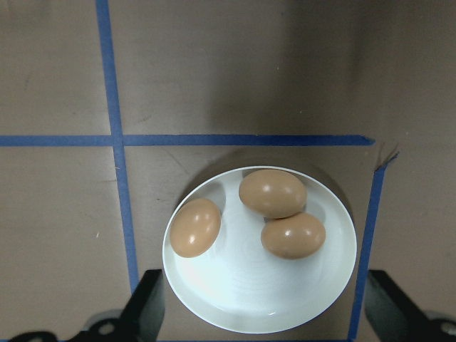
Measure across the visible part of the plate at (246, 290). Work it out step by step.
Physical size ≈ 18.5 cm
Opposite edges: (162, 249), (355, 249)
Size in pixels = 355 - 162 = 193 px
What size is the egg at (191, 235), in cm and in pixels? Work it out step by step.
Physical size ≈ 5.6 cm
Opposite edges: (181, 256), (209, 200)
Size in pixels = √((209 - 181)² + (256 - 200)²) = 63 px
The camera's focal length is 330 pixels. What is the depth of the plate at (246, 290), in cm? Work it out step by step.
Distance from the camera = focal length × physical size / size in pixels = 330 × 18.5 / 193 = 31.6 cm
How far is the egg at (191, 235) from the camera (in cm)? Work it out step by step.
Distance from the camera = focal length × physical size / size in pixels = 330 × 5.6 / 63 = 29.3 cm
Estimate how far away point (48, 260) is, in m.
0.340
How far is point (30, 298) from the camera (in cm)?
35.6
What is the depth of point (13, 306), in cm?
36.0
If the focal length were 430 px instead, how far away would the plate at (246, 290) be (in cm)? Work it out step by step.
Distance from the camera = focal length × physical size / size in pixels = 430 × 18.5 / 193 = 41.2 cm
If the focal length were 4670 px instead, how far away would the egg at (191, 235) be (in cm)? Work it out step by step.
Distance from the camera = focal length × physical size / size in pixels = 4670 × 5.6 / 63 = 415.1 cm
